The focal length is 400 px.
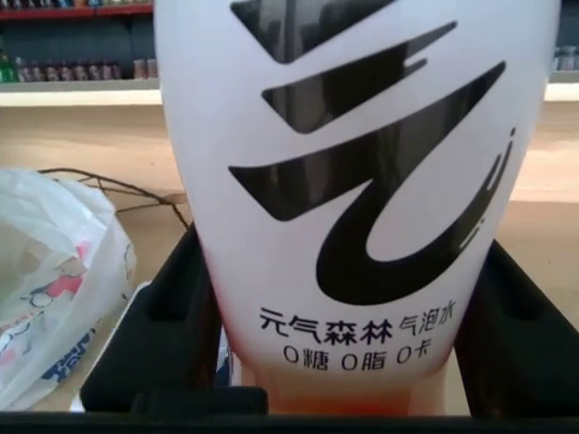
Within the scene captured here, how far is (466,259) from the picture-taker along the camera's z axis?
0.071 m

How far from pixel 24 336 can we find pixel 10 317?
0.133 metres

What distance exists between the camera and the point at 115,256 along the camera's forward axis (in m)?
0.373

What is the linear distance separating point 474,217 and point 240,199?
3.9 centimetres

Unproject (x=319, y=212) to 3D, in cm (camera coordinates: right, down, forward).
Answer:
(0.5, -0.1, 6.1)

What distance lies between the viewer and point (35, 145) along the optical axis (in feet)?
2.187

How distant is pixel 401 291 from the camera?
6.9 centimetres

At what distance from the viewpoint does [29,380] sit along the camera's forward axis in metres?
0.274

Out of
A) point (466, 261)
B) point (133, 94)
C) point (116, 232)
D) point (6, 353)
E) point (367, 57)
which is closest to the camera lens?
point (367, 57)

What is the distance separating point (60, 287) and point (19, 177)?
12.8 cm

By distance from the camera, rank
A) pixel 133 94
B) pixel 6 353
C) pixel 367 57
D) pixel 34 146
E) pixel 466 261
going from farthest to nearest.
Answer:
pixel 34 146 → pixel 133 94 → pixel 6 353 → pixel 466 261 → pixel 367 57

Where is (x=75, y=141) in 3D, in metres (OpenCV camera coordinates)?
(-0.350, -0.123, 0.648)

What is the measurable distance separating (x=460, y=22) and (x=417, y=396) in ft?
0.251

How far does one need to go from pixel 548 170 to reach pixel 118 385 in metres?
0.594

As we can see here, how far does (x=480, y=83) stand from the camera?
5.3cm

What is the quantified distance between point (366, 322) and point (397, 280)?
10 millimetres

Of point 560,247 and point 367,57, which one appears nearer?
point 367,57

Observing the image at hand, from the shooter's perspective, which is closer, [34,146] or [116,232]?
[116,232]

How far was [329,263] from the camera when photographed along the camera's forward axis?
0.214ft

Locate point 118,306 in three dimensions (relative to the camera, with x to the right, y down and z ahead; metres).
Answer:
(-0.157, 0.083, 0.365)

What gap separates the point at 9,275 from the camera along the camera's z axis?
1.402 feet

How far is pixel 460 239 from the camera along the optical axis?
0.067 meters

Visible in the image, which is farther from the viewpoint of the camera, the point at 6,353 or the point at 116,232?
the point at 116,232
